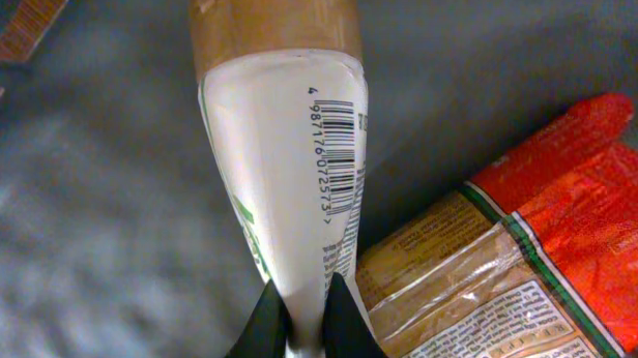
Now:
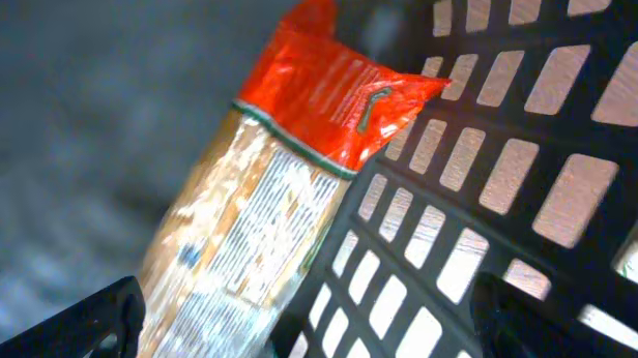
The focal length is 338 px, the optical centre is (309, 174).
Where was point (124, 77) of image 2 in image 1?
[387, 142]
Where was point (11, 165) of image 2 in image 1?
[205, 186]
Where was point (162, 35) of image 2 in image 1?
[456, 114]
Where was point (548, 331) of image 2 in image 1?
on the gripper
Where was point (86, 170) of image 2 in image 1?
hidden
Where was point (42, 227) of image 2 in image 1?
[196, 266]
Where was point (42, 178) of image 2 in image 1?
[229, 214]
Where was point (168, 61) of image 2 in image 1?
[445, 145]
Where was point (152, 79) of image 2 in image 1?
[416, 157]
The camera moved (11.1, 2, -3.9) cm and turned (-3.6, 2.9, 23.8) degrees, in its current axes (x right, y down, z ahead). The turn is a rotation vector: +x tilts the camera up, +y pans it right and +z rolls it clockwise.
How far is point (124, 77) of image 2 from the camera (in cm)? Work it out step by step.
In image 1: (387, 142)
Lens distortion: small
With the camera's turn undone = (387, 142) rotated by (3.6, -2.9, -23.8) degrees = (347, 96)
Disparity in x = 347 - 124 = 223 px
Pixels from centre = 347 - 309 = 38 px
Depth = (focal length * move right - pixels from centre * move ahead) / disparity = (338 * 11.1 - 38 * (-3.9)) / 223 = (3751.8 - (-148.2)) / 223 = 3900 / 223 = 17.5 cm
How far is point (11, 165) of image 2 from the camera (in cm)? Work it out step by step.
In image 1: (205, 186)
Lens distortion: small
With the camera's turn undone = (205, 186) rotated by (3.6, -2.9, -23.8) degrees = (197, 210)
Disparity in x = 197 - 11 = 186 px
Pixels from centre = 197 - 309 = -112 px
Depth = (focal length * move right - pixels from centre * move ahead) / disparity = (338 * 11.1 - (-112) * (-3.9)) / 186 = (3751.8 - 436.8) / 186 = 3315 / 186 = 17.8 cm
